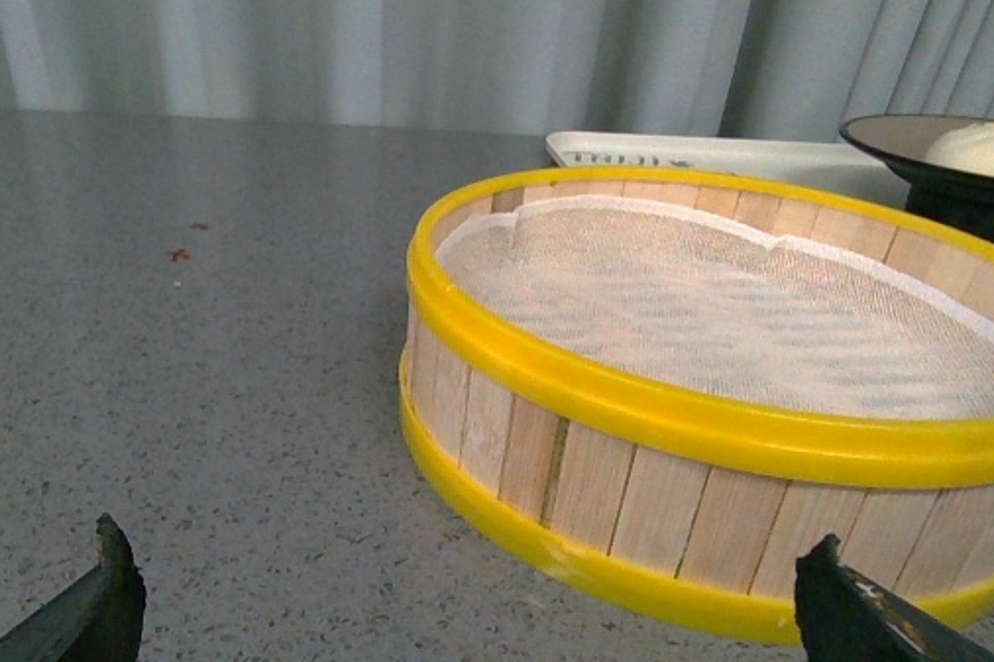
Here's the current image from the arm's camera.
Give the distance from the end effector fingertips to the steamer basket at (x=674, y=501).
a: 11 centimeters
b: 23 centimeters
c: 5 centimeters
a: 11 centimeters
